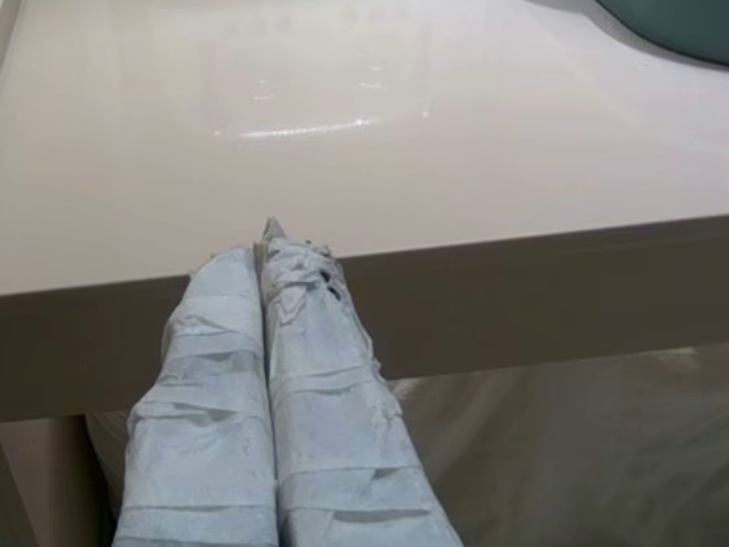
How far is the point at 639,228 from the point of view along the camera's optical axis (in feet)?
1.47

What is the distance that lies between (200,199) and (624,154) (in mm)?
236

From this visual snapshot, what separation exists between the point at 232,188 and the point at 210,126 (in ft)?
0.25

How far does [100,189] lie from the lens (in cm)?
46.7

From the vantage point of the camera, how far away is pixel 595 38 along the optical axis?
2.040 ft

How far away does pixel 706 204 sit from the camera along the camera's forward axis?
461 millimetres

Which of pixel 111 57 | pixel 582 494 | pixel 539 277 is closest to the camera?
pixel 539 277

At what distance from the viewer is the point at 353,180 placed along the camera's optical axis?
476mm

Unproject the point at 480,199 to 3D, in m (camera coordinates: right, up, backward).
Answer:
(0.058, 0.038, -0.462)

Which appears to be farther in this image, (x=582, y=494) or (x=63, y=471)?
(x=582, y=494)

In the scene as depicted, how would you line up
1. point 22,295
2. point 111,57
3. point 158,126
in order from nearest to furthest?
point 22,295
point 158,126
point 111,57

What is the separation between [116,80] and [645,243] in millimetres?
359

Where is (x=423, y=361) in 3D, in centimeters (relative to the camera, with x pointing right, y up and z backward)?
(3.0, -4.9, -47.8)

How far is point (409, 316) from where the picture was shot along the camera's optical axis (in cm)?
45.3

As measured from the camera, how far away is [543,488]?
744 mm

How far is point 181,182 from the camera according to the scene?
1.552ft

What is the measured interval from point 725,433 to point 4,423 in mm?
598

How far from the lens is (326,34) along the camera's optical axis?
2.084ft

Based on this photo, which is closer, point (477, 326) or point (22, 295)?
point (22, 295)

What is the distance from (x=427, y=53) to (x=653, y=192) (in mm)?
205

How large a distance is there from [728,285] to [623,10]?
24.1 centimetres

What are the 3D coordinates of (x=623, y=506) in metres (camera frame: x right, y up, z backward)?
(0.221, -0.206, -0.781)

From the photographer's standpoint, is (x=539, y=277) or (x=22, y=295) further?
(x=539, y=277)
